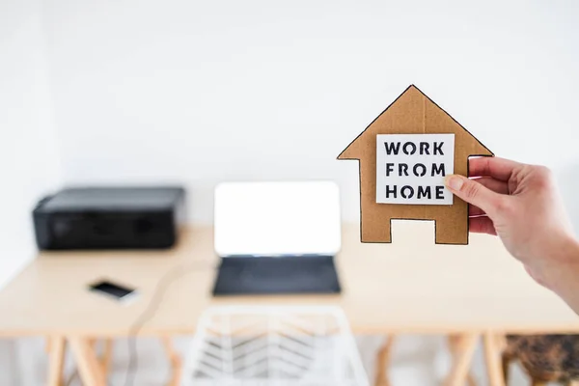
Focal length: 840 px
Measured from the camera, the black printer is 2.11 meters away.
Straight-line distance, the black printer located at 110,217 to the laptop keyboard located at 277,275: 0.46 meters.
Measured from the camera, the smartphone on desk is 1.94 meters away.
The z-distance from the camera to the laptop keyboard is 1.98 meters.
Along the camera's viewing axis, the point at 100,100 is 2.22 meters out.
Going straight from the laptop located at 277,237 to the smartphone on desk located at 114,290 covers 0.41 meters.
The direct distance between the point at 97,292 and the point at 522,298 works out to 0.96 meters.
The camera sees the laptop at a depth of 2.06 meters.
